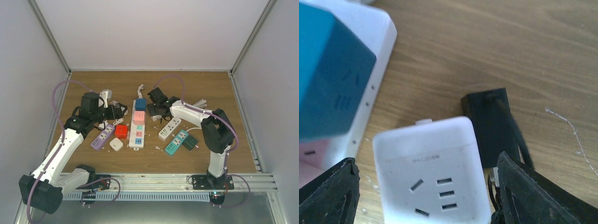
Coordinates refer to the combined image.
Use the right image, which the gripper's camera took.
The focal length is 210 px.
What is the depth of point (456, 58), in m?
0.172
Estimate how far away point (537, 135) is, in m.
0.162
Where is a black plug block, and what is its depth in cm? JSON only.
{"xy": [490, 122], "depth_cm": 13.1}
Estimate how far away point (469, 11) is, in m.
0.176
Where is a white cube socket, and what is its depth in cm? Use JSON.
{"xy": [429, 173], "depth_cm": 10.7}
